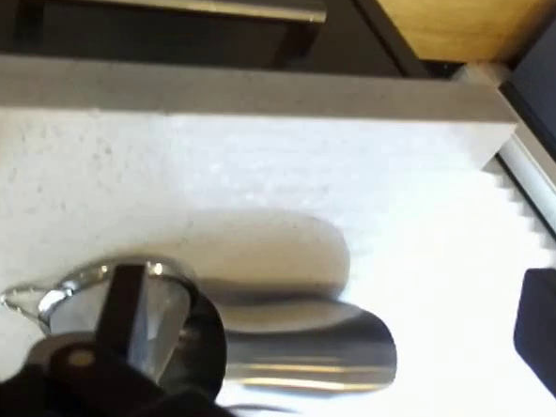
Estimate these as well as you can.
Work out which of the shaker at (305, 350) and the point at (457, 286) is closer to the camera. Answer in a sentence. The shaker at (305, 350) sits closer.
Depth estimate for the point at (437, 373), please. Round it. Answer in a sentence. The camera is 1.40 m from the point at (437, 373).
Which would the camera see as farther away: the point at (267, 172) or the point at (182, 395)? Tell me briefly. The point at (267, 172).
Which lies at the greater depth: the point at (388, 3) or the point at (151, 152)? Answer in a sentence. The point at (388, 3) is further away.
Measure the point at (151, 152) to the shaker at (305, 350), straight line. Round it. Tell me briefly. Roughly 0.20 m.
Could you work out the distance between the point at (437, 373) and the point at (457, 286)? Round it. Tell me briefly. Just about 0.24 m.
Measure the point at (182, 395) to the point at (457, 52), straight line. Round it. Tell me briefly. Around 1.87 m.
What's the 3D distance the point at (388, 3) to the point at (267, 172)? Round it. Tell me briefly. Roughly 1.34 m.
